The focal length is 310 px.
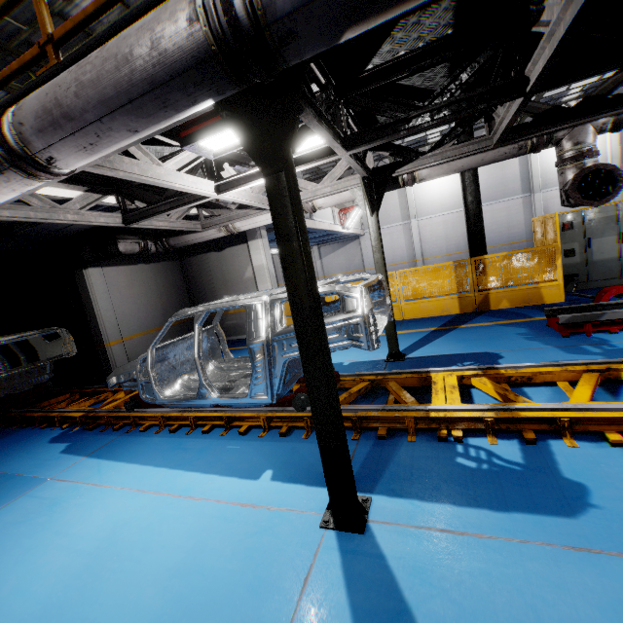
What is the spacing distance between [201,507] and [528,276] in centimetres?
893

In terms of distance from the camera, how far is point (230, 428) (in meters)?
4.60

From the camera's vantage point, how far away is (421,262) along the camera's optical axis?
24.0 metres

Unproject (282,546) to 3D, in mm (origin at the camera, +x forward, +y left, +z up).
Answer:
(2453, 226, -1851)

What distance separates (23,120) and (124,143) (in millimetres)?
646

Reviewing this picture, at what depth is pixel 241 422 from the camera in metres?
4.54

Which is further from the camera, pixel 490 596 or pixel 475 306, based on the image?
pixel 475 306

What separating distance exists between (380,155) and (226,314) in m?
18.2

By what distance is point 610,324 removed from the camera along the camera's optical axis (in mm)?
5418

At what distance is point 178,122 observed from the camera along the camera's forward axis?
2436 millimetres

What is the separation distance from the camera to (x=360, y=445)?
3574 mm

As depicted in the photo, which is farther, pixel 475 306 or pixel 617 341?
pixel 475 306

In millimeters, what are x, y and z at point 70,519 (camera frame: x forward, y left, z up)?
(3273, 2532, -2184)

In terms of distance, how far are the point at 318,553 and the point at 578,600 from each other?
1.57 m

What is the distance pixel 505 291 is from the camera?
8.40m

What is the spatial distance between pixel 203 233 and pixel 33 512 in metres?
5.73

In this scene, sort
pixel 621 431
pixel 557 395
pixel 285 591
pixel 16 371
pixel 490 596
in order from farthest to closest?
pixel 16 371, pixel 557 395, pixel 621 431, pixel 285 591, pixel 490 596

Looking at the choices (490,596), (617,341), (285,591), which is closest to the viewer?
(490,596)

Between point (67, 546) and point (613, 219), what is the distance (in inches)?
494

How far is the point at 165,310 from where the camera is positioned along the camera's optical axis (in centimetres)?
1100

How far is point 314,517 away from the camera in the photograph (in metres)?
2.68

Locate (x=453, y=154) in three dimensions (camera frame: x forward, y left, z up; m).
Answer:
(5.22, -2.37, 2.63)
